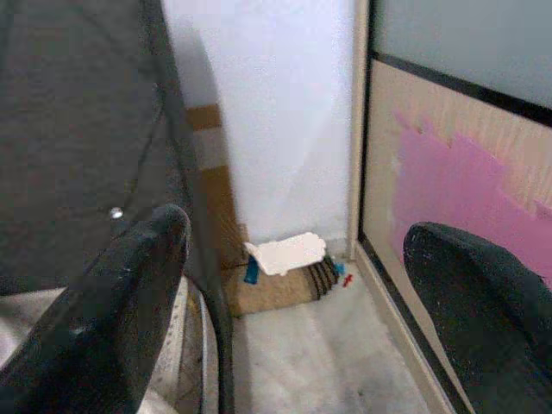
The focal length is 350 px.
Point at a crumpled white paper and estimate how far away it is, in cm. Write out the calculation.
Location: (286, 254)
Opposite edges: (256, 260), (325, 249)
Span in the image = √((325 - 256)² + (260 - 249)²) = 70 px
Actual span ≈ 22.5 cm
Distance from the camera = focal length × actual span / span in the image = 350 × 22.5 / 70 = 112.5 cm
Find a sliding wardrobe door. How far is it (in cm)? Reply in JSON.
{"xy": [457, 172], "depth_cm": 61.0}
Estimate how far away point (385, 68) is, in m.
0.843
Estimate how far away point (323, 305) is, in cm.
107.4
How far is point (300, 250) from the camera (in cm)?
113.8
